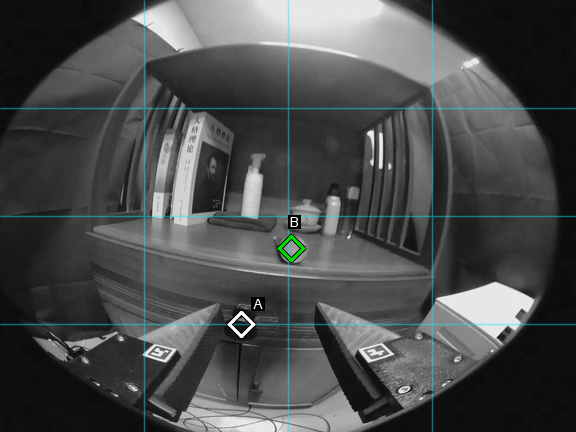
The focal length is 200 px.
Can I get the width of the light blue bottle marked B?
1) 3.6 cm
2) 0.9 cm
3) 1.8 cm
1

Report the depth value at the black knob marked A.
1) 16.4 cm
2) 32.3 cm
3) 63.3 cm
1

